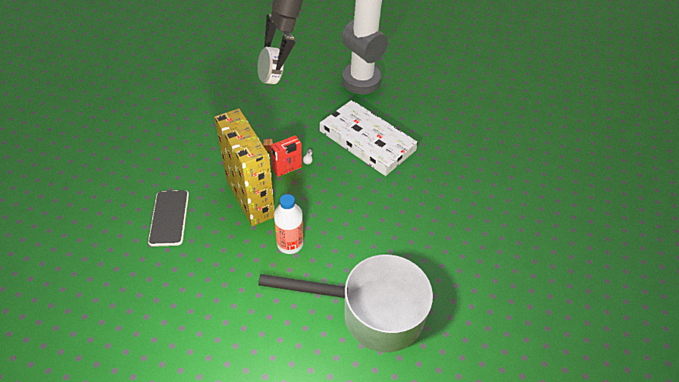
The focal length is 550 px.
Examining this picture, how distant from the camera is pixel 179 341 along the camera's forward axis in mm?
1096

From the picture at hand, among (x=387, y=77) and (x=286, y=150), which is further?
(x=387, y=77)

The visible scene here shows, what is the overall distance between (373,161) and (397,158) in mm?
61

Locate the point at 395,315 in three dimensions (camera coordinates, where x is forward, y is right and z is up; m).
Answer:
(1.142, 0.115, -0.257)

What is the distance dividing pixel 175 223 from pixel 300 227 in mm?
303

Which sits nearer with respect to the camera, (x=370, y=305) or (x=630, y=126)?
(x=370, y=305)

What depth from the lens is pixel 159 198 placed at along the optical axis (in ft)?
4.299

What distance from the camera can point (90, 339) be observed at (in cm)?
109.3

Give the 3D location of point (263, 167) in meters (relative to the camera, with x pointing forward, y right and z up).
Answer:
(1.149, -0.158, 0.050)

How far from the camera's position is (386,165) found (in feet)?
4.486

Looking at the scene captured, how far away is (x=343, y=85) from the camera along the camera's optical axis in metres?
1.594

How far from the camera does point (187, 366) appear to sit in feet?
3.493

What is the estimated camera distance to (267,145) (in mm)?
1412

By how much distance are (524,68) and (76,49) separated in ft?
4.441

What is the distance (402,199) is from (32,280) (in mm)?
834

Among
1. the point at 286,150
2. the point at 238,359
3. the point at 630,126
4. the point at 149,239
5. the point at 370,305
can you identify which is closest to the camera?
the point at 238,359

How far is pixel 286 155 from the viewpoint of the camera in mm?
1335

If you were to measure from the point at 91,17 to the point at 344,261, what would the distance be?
121.0cm

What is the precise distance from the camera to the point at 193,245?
123.9cm

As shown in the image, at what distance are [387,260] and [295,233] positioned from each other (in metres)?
0.203

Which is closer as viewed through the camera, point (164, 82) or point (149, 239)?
point (149, 239)

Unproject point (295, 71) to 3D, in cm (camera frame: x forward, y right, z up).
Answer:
(163.6, -12.9, 35.2)

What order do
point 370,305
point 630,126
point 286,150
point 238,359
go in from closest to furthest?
point 238,359 < point 370,305 < point 286,150 < point 630,126
